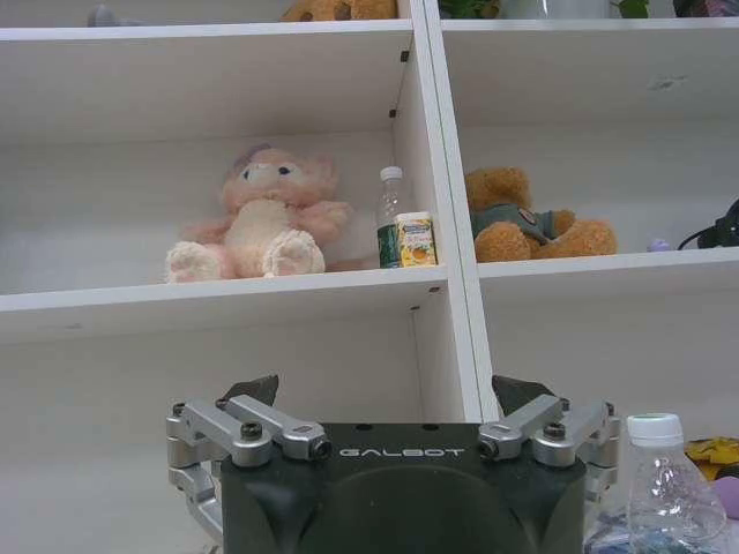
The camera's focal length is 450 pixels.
[INFO] real distance the spot at pixel (336, 212) to the spot at pixel (716, 287): 0.663 m
[INFO] line length the spot at pixel (58, 346) to the spot at pixel (611, 246): 0.826 m
[INFO] depth at the spot at pixel (714, 449): 0.647 m
[INFO] the spot at pixel (688, 361)/the spot at pixel (336, 212) farther from lens: The spot at pixel (688, 361)
[INFO] 3D distance between the spot at pixel (688, 361) and the spot at pixel (523, 270): 0.468 m
[INFO] camera-to-spot at pixel (523, 270) distance: 0.535 m
